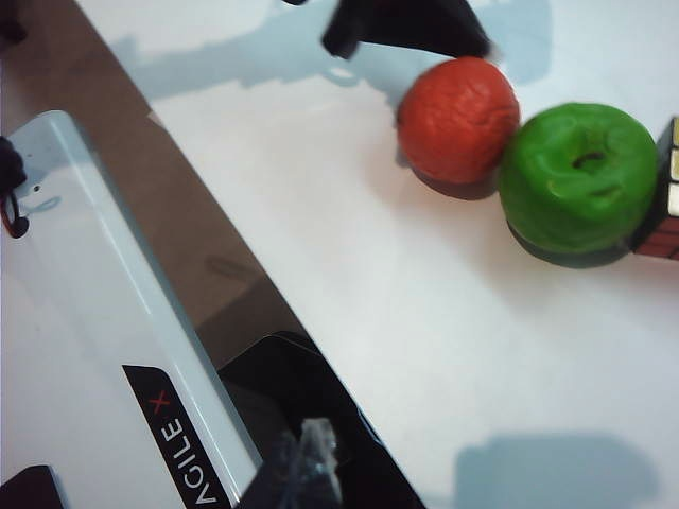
What is the direct line distance between the surface at x=45, y=288 and the surface at x=463, y=183, in inches? Leave out the unit.
Answer: 13.2
Depth estimate for the surface at x=253, y=338, please. Answer in inches. Leave out the unit.
Answer: 45.5
Is the surface at x=47, y=472 less than 30 inches away from where the picture was taken? Return a boolean.
Answer: True
Camera distance of the surface at x=463, y=183, in inches? Leave out the unit.
Answer: 12.9
Can you measure the surface at x=368, y=199 to the surface at x=303, y=265, in inches? Leave out the unit.
Answer: 2.6
